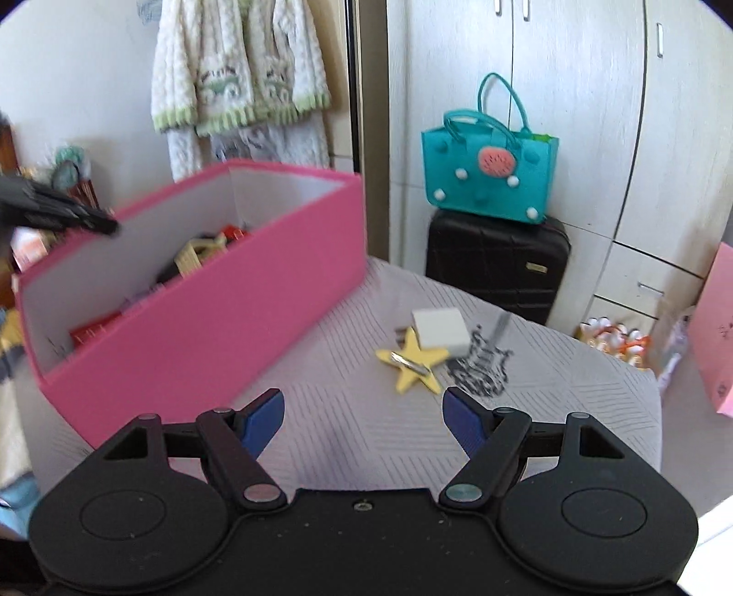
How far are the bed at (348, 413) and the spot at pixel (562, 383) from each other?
The spot at pixel (562, 383) lies at a distance from the bed at (348, 413) of about 0.174 metres.
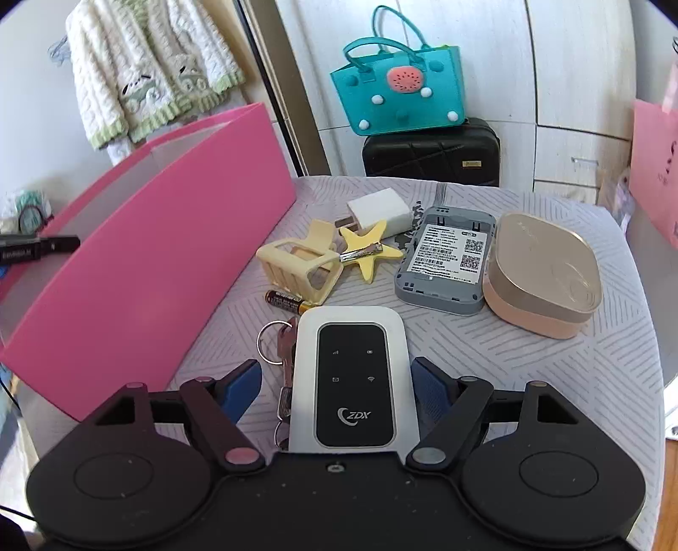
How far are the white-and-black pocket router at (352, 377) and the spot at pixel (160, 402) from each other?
The spot at pixel (160, 402) lies at a distance from the white-and-black pocket router at (352, 377) of about 0.081 metres.
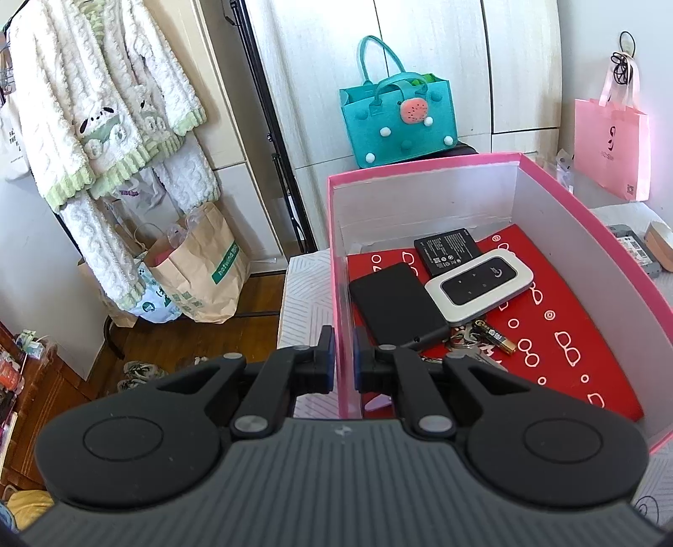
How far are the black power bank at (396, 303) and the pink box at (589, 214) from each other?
The pink box at (589, 214) lies at a distance from the black power bank at (396, 303) of about 0.182 metres.
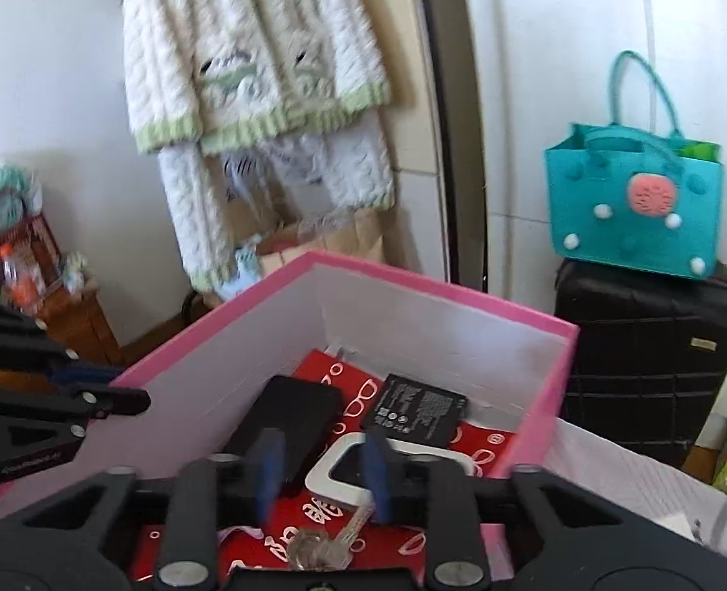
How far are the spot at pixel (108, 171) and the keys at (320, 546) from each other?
The keys at (320, 546) lies at a distance from the spot at pixel (108, 171) of about 1.411 metres.
